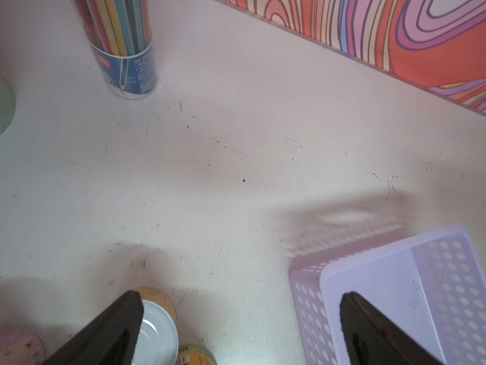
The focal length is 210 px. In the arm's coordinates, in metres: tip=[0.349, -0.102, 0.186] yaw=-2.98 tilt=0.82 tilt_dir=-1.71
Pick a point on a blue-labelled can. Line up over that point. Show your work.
Blue-labelled can: at (129, 72)
Spot straight below the gripper: (195, 274)
Error right in the image ≈ -0.092 m
Error up in the image ≈ 0.201 m
Image right, in the arm's axes = (cos(yaw), sin(yaw)) = (cos(-2.98), sin(-2.98)) = (-0.987, -0.161)
Image up, in the arm's axes = (-sin(yaw), cos(yaw)) = (0.161, -0.987)
Move = error right × image right + error up × image up = -0.092 × (-0.987, -0.161) + 0.201 × (0.161, -0.987) = (0.123, -0.184) m
New position = tip + move = (0.349, -0.102) + (0.123, -0.184) = (0.472, -0.286) m
Length of the move = √(0.123² + (-0.184)²) = 0.221 m
Lined up to begin with (within 0.02 m)? 0.221 ≥ 0.02, so no
